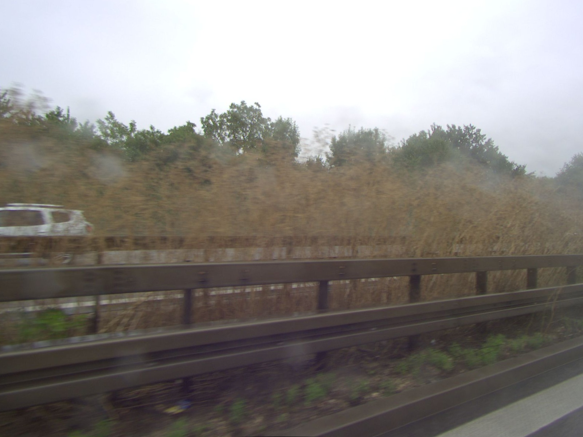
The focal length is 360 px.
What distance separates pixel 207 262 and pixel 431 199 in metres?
3.09

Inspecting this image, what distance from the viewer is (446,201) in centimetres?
444

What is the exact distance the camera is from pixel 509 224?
504 centimetres

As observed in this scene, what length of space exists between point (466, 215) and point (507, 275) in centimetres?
120

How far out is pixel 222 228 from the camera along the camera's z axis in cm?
321

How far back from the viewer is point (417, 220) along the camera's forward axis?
5151 mm

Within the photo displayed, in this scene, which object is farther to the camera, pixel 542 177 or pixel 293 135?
pixel 542 177

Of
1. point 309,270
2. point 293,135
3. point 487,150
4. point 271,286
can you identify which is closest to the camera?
point 309,270

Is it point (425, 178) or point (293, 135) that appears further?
point (425, 178)

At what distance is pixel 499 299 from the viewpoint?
4.51m

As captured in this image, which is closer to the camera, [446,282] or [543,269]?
[446,282]

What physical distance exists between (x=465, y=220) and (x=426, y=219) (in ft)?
2.09

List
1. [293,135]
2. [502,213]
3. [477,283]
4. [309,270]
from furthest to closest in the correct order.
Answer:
[502,213] > [477,283] > [293,135] > [309,270]

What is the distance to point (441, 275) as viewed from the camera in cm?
480

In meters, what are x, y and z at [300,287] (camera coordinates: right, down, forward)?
(0.10, 0.79, 4.27)

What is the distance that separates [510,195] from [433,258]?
2.03m

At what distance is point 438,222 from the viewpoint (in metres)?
4.43

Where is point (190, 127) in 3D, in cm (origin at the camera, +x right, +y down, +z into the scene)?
(-119, -102, 418)

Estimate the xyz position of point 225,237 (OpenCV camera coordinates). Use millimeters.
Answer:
(-625, 173, 3384)

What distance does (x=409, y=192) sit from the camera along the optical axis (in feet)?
15.0

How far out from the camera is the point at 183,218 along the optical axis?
3.77 metres

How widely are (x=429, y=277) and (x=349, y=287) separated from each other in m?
1.44

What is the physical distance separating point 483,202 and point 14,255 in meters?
5.36
